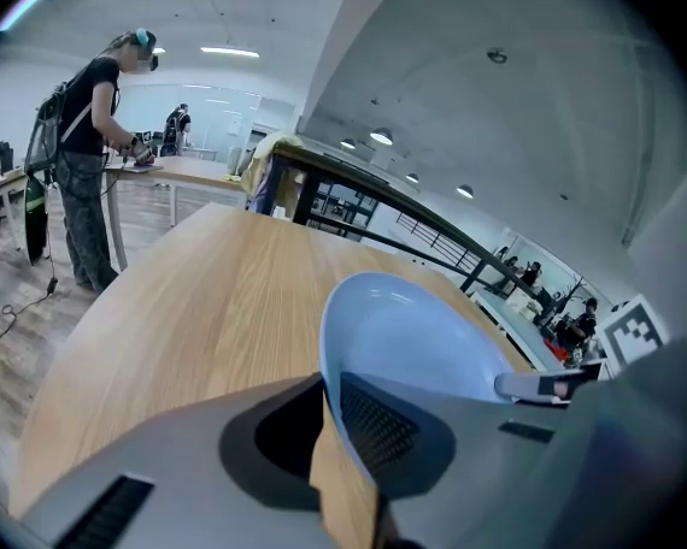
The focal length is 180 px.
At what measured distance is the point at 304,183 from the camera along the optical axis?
695mm

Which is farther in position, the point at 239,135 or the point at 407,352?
the point at 239,135

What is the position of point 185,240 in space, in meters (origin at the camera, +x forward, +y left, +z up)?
(0.298, 0.328, 0.078)

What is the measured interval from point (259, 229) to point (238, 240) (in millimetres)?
110

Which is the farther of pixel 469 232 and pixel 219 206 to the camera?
pixel 469 232

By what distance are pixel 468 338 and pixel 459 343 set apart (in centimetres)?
1.5

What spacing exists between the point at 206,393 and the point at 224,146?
5334 mm

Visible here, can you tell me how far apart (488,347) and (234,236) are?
53.1 centimetres

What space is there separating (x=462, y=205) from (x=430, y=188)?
5.045ft

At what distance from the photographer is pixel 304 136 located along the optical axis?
16.939 feet

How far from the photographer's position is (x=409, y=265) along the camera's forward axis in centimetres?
80.6

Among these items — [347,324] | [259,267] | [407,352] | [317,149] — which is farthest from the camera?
[317,149]

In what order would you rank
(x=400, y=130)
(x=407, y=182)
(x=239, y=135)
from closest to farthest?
(x=239, y=135) < (x=400, y=130) < (x=407, y=182)

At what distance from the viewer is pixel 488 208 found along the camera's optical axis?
15.024 ft

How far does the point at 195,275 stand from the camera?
0.242 m

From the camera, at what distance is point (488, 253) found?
3.952ft

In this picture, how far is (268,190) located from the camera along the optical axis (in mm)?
673

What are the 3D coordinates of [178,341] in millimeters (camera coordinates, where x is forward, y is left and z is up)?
(150, 185, -74)

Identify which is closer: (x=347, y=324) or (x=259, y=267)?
(x=347, y=324)

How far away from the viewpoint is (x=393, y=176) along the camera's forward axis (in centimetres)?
651.9

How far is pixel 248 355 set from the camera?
0.598 feet

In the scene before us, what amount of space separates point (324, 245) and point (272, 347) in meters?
0.419

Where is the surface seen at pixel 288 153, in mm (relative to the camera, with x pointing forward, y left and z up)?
(601, 198, 461)
